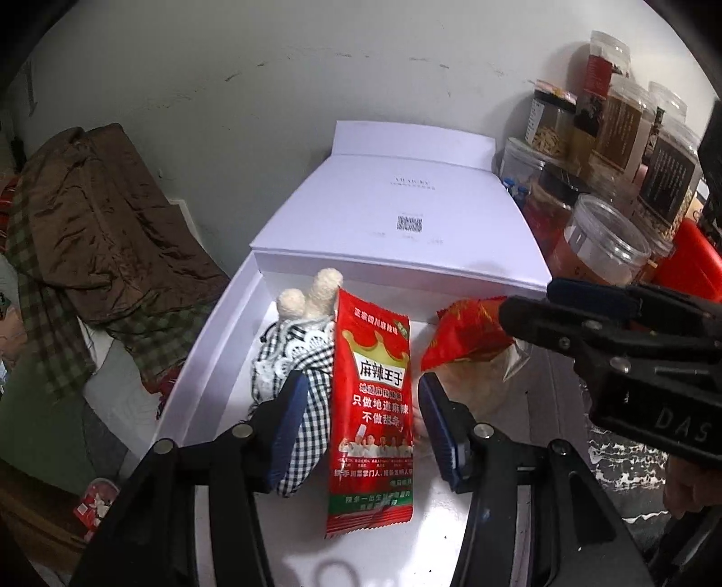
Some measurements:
**Question:** The point at (467, 210) and the point at (310, 533): which is further from the camera? Return JSON.
**Answer:** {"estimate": "point at (467, 210)"}

**Question:** The point at (529, 177) and the point at (349, 517): which is further from the camera? Return JSON.
**Answer:** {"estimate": "point at (529, 177)"}

**Question:** The point at (219, 168) and the point at (375, 241): which is further from the camera? Return JSON.
**Answer:** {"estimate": "point at (219, 168)"}

**Question:** What's the as-the-crow-flies distance from the point at (375, 241) to the point at (310, 533)? Measure in centimeters. Return JSON.
**Answer:** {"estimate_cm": 19.2}

**Question:** What's the distance from my viewpoint to the point at (244, 419)? Measure in centimeters. Return JSON.
**Answer:** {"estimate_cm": 16.2}

**Question:** If you stretched a string from the point at (529, 177) straight to the point at (219, 168), how long would it be? Measure in centimeters. Return JSON.
**Answer:** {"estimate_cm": 54.3}

**Question:** The point at (244, 419) to the point at (467, 210), how far? Measure in centimeters. Return JSON.
**Answer:** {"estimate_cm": 24.3}

